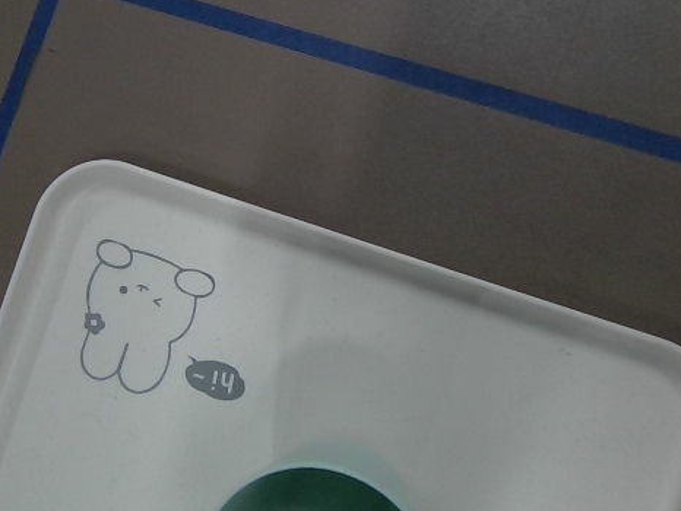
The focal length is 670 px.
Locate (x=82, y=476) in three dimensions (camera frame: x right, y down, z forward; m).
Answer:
(-0.119, 0.102, 0.305)

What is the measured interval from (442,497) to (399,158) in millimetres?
149

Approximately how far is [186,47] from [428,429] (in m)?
0.208

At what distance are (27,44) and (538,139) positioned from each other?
24.7 centimetres

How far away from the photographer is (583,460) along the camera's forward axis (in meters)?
0.291

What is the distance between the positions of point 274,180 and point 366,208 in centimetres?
4.4

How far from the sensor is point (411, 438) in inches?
11.68

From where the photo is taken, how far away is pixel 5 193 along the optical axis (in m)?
0.319

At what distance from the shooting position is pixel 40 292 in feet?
1.009

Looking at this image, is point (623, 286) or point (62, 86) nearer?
point (623, 286)

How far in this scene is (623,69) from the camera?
30.0cm

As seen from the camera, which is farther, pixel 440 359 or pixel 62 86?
pixel 62 86

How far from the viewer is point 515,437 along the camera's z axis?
11.56 inches

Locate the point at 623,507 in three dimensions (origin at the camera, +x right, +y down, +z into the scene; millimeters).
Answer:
(117, 104, 289)

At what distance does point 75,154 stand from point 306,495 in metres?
0.192

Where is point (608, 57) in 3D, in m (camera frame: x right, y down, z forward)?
(0.116, -0.086, 0.300)

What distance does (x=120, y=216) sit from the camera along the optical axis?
30.9 centimetres

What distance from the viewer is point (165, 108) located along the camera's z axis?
31.4cm

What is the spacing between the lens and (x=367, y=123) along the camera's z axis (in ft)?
1.007
